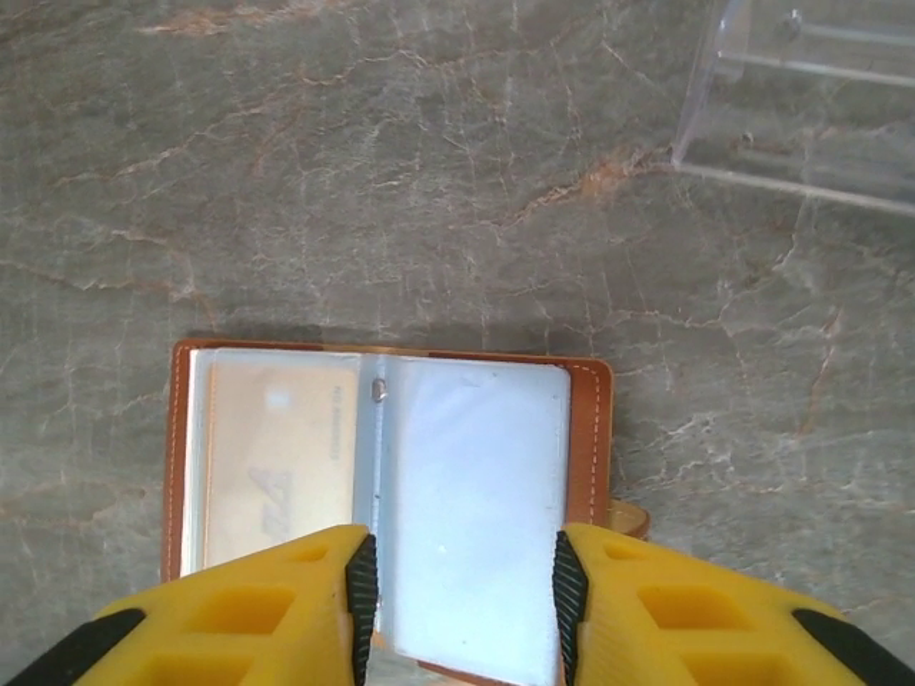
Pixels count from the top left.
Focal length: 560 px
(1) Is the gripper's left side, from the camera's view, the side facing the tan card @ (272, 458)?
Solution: yes
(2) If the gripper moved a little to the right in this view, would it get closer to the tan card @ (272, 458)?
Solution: no
